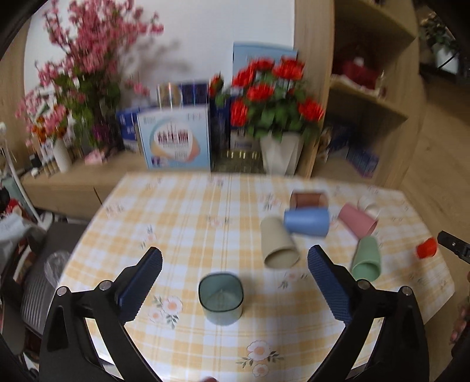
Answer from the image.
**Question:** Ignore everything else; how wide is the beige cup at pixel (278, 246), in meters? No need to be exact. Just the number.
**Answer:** 0.06

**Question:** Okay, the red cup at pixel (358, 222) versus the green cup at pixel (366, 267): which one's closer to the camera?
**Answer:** green cup

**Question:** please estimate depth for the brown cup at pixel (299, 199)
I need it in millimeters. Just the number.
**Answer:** 435

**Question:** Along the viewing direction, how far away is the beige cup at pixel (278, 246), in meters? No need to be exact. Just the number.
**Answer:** 0.31

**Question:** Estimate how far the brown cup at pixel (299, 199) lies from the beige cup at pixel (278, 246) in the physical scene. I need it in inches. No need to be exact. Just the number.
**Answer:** 7

